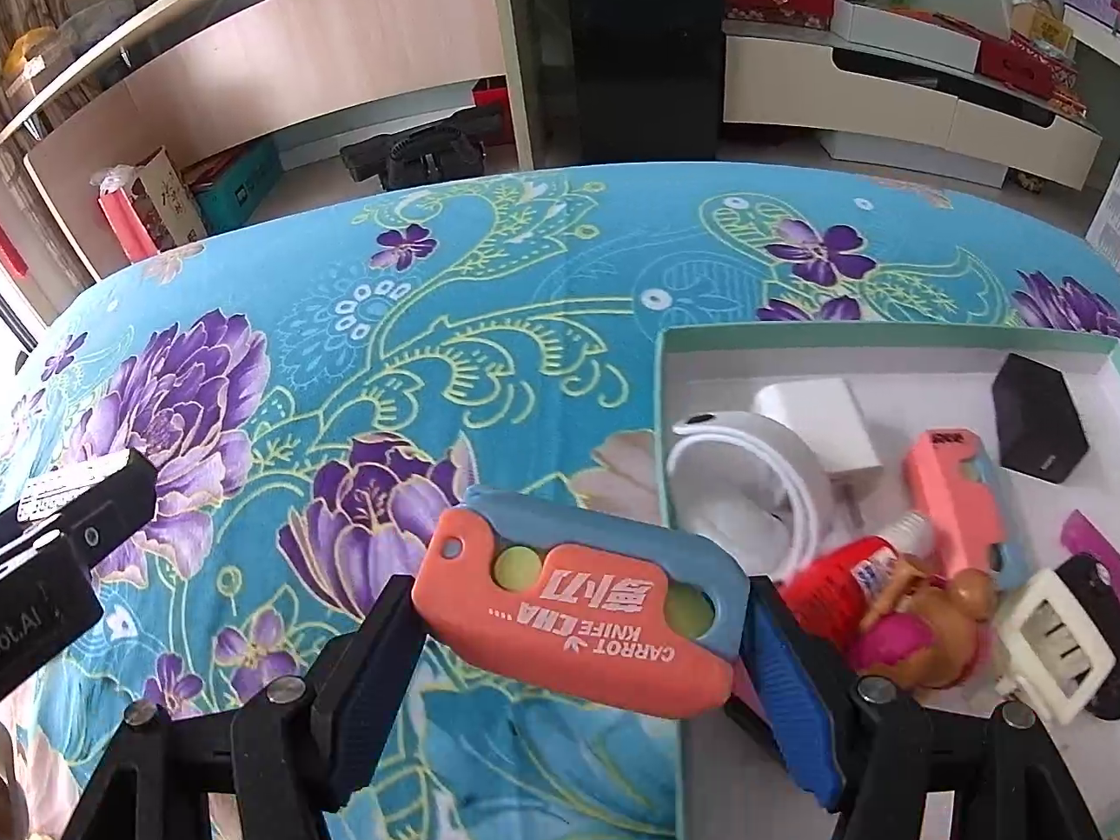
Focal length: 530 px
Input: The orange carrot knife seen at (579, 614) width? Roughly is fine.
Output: 4cm.
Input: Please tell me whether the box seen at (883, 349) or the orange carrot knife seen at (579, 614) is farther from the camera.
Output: The box.
